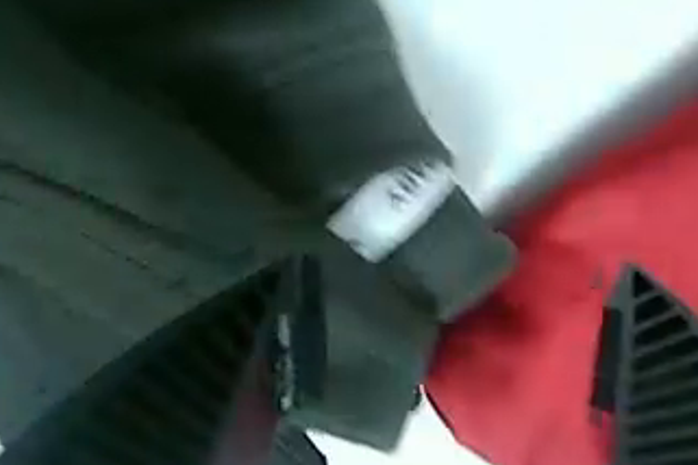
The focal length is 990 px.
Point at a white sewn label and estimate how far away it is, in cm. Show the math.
Pixel: (399, 198)
Endpoints: (369, 178), (418, 227)
Apparent size = √((418 − 369)² + (227 − 178)²) = 69 px
Actual size ≈ 1.2 cm
Distance = focal length × actual size ÷ apparent size = 990 × 1.2 ÷ 69 = 17.2 cm
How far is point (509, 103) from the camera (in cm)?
18.7
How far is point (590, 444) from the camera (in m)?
0.186
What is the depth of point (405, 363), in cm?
17.7
